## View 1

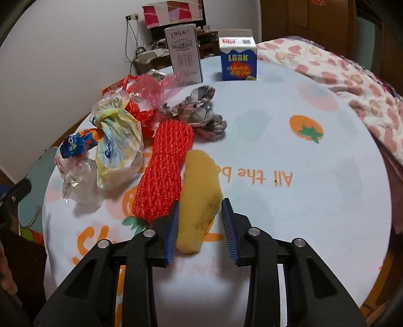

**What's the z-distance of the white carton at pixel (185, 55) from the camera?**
243 millimeters

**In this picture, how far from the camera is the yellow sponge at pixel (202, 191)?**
117 millimeters

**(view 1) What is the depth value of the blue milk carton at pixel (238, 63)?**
250 millimeters

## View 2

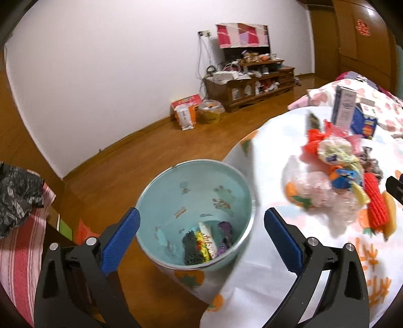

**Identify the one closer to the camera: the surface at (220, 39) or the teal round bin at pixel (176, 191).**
the teal round bin at pixel (176, 191)

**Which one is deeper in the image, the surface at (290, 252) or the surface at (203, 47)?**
the surface at (203, 47)

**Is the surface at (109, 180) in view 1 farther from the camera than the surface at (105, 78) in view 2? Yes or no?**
no

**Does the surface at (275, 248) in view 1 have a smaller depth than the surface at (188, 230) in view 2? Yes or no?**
yes

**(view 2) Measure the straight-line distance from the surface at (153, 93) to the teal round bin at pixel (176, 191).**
1682 millimeters

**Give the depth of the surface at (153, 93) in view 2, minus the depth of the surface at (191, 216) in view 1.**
1560 millimeters

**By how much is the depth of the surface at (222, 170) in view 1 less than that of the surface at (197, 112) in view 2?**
1545 millimeters

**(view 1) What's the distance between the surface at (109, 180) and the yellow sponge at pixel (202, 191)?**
94 millimeters

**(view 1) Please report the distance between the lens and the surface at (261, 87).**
248 millimeters

